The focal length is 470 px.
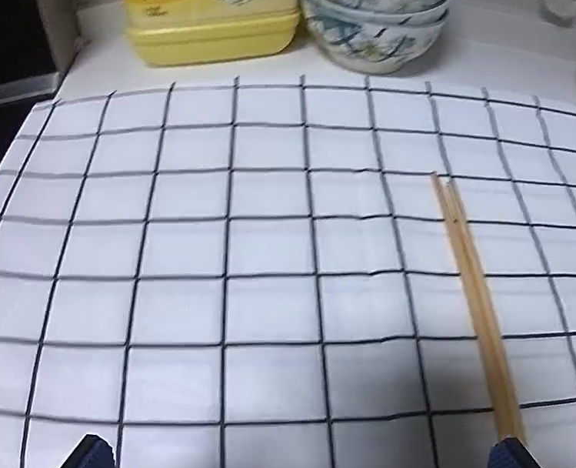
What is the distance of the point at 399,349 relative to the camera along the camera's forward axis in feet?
0.712

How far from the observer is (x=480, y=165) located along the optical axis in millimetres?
305

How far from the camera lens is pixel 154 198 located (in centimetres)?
27.3

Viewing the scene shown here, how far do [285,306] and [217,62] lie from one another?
23.8 cm

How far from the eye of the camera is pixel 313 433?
19.1 cm

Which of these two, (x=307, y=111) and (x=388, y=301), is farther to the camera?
(x=307, y=111)

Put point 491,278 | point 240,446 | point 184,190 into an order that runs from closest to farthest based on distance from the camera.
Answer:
1. point 240,446
2. point 491,278
3. point 184,190

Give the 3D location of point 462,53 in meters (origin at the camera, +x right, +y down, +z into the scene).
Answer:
(0.166, -0.181, 0.415)

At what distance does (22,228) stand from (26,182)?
0.039 meters

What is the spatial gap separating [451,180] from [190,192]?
165 millimetres

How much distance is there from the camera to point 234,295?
0.234m

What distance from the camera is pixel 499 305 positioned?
0.774ft

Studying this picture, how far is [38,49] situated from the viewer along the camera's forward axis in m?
0.339

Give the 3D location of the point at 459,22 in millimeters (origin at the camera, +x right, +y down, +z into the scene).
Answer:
(168, -219, 421)

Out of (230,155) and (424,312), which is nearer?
(424,312)

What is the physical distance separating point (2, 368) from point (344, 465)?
0.560 ft

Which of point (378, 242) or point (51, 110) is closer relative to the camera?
point (378, 242)

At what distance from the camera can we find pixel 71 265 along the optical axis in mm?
240

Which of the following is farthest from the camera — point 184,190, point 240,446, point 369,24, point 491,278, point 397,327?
point 369,24

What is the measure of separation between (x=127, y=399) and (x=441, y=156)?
0.802 feet

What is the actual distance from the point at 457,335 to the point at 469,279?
0.036m

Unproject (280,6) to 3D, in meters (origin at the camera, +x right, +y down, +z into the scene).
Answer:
(-0.007, -0.180, 0.341)

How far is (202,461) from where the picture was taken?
0.594 feet
